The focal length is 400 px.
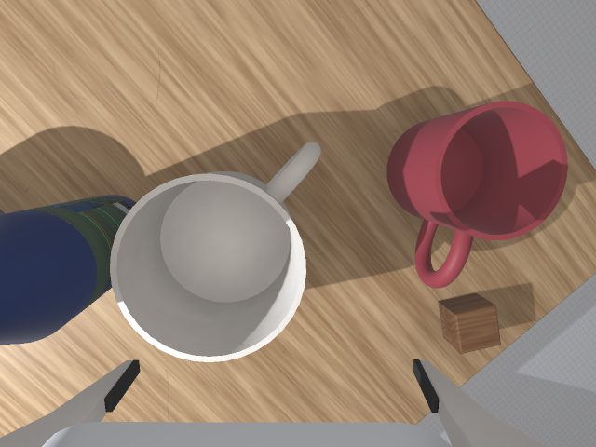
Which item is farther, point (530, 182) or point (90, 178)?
point (90, 178)

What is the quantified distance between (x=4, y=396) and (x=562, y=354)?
1.12m

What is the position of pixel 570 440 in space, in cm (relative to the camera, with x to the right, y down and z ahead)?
(68.8, 54.9, 102.0)

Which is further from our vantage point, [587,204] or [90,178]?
[587,204]

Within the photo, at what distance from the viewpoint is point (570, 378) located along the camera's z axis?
0.99m

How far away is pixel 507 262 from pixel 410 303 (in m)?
0.08

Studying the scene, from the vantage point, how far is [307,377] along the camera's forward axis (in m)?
0.29

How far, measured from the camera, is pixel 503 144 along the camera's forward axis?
0.24 meters

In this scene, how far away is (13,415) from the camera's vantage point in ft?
0.91

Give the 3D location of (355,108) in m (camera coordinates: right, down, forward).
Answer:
(0.038, -0.076, 0.267)

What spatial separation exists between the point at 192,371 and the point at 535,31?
974 millimetres

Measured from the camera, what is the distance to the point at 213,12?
0.826 ft

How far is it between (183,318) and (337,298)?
108 mm

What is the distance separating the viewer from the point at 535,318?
299 millimetres

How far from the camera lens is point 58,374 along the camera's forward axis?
10.89 inches

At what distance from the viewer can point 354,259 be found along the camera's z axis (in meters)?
0.28
